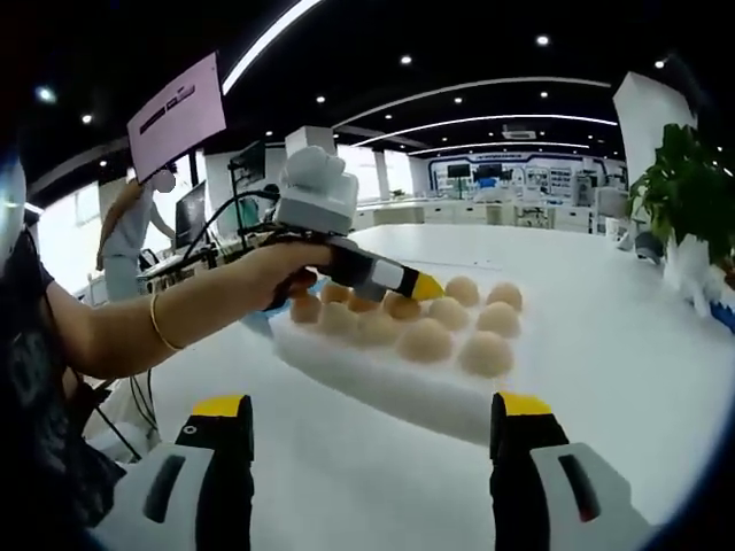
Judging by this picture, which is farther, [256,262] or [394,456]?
[256,262]

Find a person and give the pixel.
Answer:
[132, 230]

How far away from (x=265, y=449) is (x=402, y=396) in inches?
4.77

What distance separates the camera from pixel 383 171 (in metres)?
5.33

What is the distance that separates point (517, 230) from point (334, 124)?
15.607 ft

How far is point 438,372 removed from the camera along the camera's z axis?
0.17 metres

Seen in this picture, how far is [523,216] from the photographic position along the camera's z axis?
102.92 inches

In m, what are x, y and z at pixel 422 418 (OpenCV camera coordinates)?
(0.040, 0.105, 0.166)

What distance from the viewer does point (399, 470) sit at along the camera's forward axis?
0.13 metres

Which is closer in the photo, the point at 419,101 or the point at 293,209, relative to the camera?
the point at 293,209

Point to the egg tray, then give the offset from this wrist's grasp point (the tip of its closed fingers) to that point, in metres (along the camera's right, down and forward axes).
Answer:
(379, 373), offset (-0.005, 0.018, 0.063)

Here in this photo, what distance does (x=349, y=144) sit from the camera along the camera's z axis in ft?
16.85

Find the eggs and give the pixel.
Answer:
(425,340)

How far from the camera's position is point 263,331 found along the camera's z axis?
0.34 meters

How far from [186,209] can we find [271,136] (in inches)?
175.25

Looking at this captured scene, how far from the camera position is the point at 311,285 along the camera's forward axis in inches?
9.50

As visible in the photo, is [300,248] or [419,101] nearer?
[300,248]

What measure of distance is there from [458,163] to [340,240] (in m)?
6.54

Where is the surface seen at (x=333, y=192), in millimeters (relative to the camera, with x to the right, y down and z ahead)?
(-33, -80, 199)

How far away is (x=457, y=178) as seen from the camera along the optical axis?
522.7 cm
